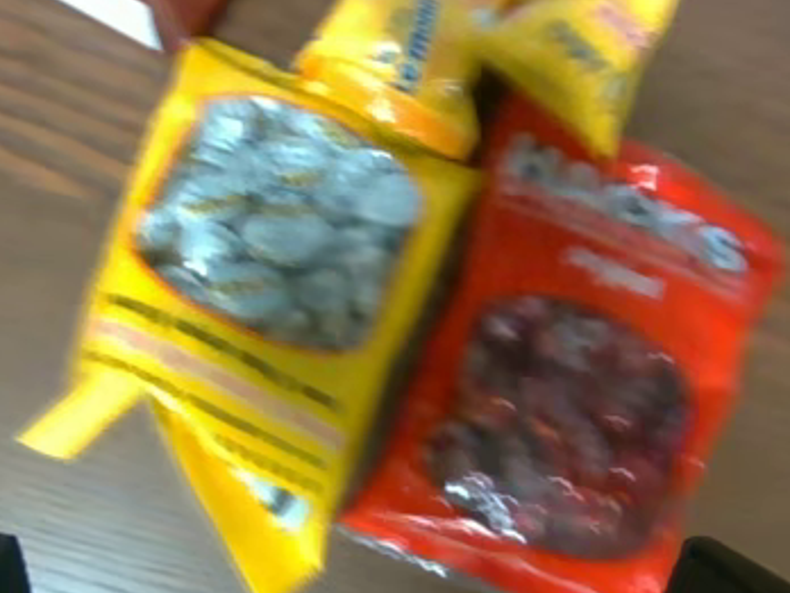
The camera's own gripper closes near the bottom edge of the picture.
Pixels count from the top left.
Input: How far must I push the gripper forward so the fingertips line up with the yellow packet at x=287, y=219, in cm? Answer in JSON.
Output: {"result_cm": 14.5}
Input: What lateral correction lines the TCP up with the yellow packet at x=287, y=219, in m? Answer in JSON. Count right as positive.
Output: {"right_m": -0.016}
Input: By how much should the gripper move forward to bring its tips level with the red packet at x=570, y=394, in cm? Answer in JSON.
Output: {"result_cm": 12.6}
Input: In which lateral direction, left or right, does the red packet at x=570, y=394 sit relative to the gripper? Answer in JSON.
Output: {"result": "right"}
